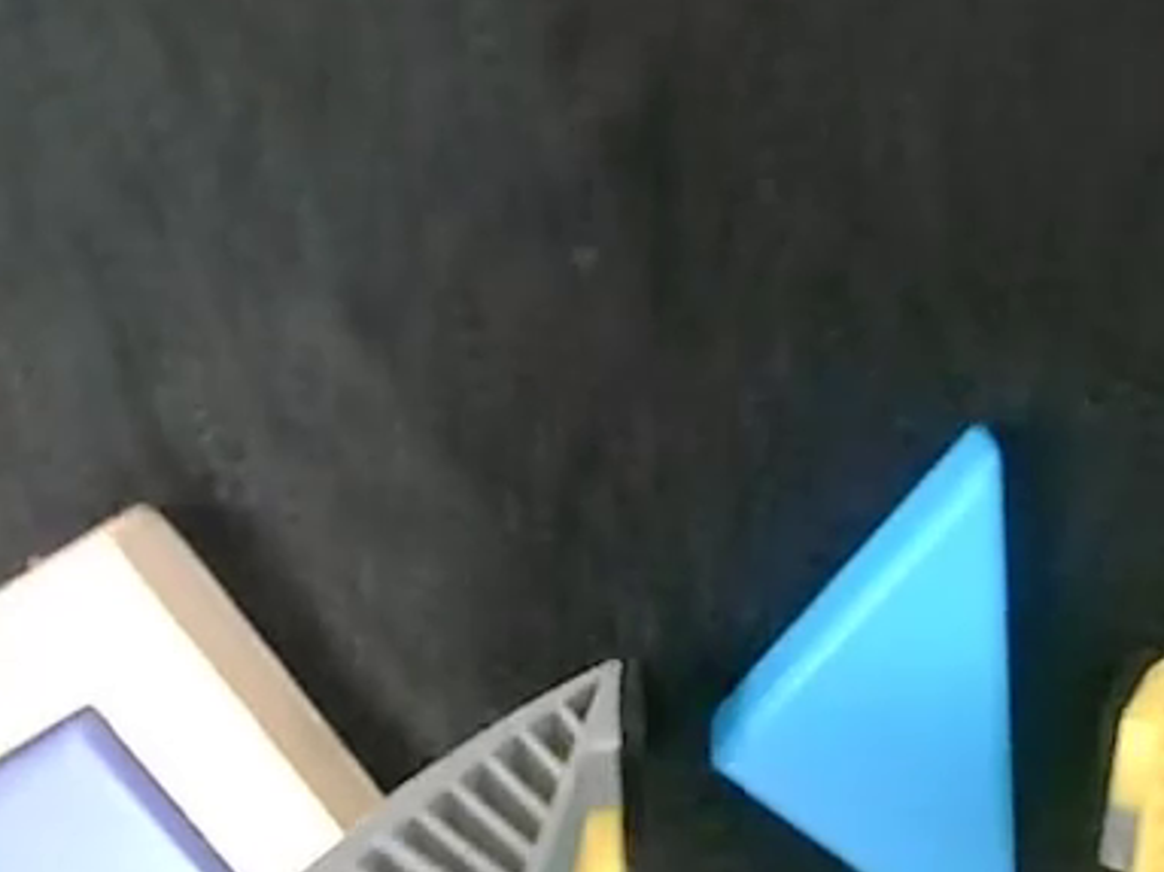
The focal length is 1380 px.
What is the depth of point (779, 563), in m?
0.112
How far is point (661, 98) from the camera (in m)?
0.100
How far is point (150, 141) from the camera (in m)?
0.102
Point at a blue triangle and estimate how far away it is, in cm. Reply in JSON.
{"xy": [913, 715], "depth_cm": 11.0}
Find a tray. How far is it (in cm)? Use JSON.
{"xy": [186, 603], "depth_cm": 11.0}
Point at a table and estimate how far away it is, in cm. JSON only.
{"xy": [685, 89], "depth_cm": 10.0}
